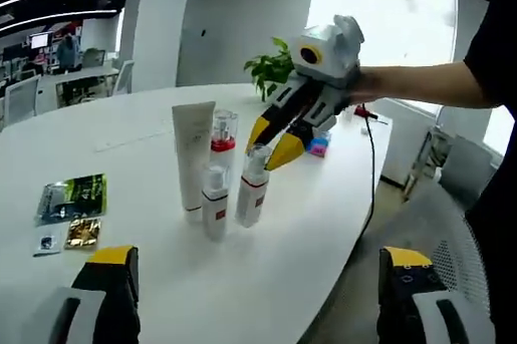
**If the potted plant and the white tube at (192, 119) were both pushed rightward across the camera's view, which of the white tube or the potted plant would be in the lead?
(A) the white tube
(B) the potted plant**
(B) the potted plant

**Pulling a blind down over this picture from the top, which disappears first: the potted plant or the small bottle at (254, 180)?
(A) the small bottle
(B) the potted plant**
(B) the potted plant

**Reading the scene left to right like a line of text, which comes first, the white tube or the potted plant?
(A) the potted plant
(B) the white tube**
(B) the white tube

